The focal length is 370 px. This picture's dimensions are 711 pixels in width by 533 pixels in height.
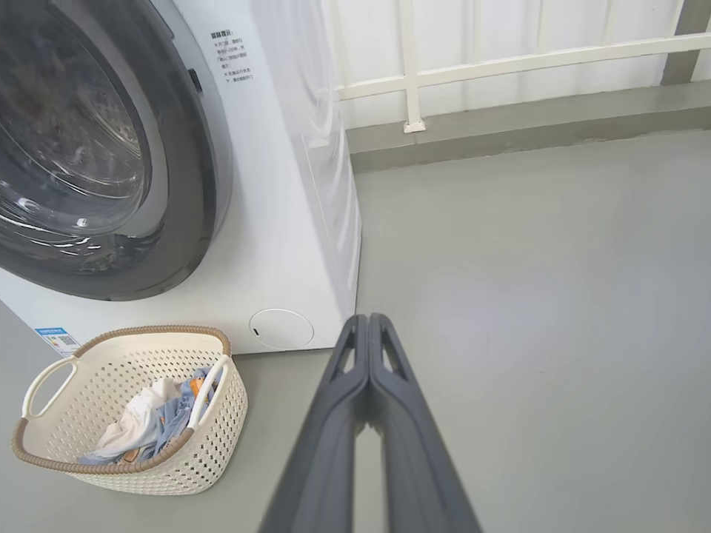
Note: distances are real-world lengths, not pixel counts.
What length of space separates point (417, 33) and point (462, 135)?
0.321 m

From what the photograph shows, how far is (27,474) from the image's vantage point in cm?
56.5

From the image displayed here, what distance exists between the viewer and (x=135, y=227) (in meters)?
0.439

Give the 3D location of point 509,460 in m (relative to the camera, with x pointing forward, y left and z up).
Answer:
(0.459, -0.192, -0.242)

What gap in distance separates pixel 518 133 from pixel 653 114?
1.193 feet

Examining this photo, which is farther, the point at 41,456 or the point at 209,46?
the point at 41,456

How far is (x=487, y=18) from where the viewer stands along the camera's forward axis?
1034 mm

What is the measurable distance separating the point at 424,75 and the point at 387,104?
161 millimetres

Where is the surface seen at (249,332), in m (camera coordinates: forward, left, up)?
(0.609, 0.174, -0.108)

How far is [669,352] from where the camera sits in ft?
1.724

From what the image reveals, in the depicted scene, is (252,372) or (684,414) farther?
(252,372)

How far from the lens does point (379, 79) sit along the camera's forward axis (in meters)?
1.112

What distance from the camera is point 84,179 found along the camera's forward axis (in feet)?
1.643

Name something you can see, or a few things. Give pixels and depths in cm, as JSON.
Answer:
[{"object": "white railing", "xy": [548, 56], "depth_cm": 102.9}]

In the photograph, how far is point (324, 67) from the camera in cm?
58.8

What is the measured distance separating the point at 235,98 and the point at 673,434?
63.8 centimetres

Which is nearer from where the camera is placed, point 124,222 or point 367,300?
point 124,222

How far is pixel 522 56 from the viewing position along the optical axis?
1082 mm
